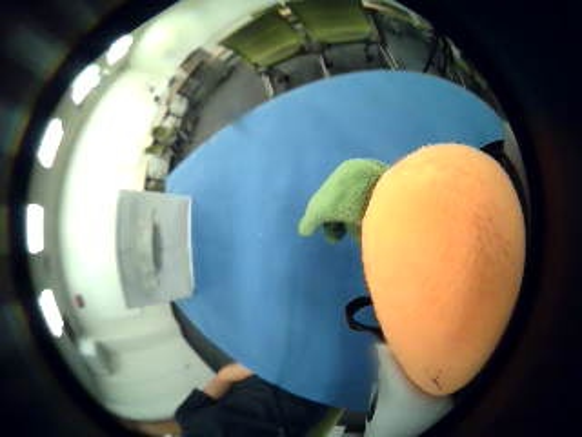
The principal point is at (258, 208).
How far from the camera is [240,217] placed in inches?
7.99

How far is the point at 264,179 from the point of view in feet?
0.596

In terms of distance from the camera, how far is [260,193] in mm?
184

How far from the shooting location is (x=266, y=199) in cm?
17.8

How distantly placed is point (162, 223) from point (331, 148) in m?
0.305

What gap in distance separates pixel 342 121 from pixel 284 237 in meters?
0.147

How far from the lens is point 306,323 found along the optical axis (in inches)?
5.08

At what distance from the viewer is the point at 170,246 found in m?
0.253

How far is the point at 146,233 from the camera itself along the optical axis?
216 millimetres

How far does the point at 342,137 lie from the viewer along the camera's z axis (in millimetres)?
124

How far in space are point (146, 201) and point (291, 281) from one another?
27.7 cm

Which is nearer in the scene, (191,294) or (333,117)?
(333,117)

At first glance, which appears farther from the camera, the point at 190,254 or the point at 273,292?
the point at 190,254

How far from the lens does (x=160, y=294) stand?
0.220m

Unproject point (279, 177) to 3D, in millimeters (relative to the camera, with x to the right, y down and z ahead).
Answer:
(25, -38, 168)

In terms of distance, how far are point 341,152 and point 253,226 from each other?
0.449ft

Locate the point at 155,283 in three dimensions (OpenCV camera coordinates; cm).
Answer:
(-20.2, 14.6, 21.6)

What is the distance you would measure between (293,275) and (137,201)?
0.927 ft

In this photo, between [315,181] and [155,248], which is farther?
[155,248]

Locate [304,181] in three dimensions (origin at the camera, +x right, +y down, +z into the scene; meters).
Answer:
(0.050, -0.031, 0.149)

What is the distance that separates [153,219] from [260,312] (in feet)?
0.809
